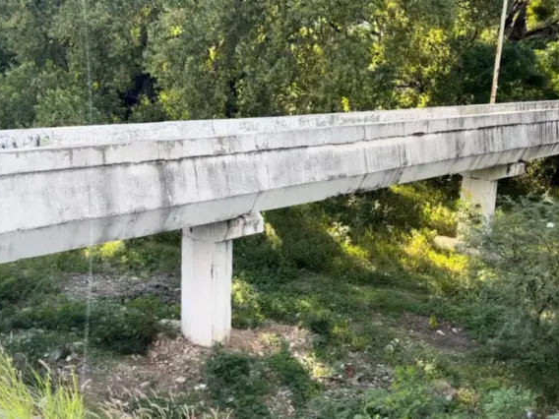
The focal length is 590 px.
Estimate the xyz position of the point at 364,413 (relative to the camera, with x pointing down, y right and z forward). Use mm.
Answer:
(2144, 894, 6209)

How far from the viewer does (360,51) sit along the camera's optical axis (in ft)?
42.7

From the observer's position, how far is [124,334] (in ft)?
28.3

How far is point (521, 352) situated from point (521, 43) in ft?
43.2

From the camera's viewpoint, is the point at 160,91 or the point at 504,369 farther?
the point at 160,91

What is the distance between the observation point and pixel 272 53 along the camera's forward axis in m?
13.3

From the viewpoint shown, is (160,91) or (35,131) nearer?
(35,131)

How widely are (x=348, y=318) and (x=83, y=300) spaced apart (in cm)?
459

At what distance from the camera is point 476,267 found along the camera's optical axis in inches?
337

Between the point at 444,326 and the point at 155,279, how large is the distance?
549cm

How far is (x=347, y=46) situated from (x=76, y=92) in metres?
6.98

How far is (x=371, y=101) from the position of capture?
593 inches

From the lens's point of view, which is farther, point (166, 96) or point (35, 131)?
point (166, 96)

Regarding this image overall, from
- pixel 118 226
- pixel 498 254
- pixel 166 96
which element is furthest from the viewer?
pixel 166 96

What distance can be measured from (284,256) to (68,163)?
23.0 ft

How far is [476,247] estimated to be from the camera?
27.4ft

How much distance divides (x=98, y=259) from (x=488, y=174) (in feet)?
28.6

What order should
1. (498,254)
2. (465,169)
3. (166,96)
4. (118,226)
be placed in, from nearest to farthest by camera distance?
(118,226) → (498,254) → (465,169) → (166,96)

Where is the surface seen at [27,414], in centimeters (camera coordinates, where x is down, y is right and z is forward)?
(112, -138, 324)

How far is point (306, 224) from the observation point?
14.2m

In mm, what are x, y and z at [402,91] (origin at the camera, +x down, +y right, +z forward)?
(-3588, 3739, 18038)

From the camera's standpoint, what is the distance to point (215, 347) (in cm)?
860

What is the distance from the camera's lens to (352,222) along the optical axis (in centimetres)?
1448
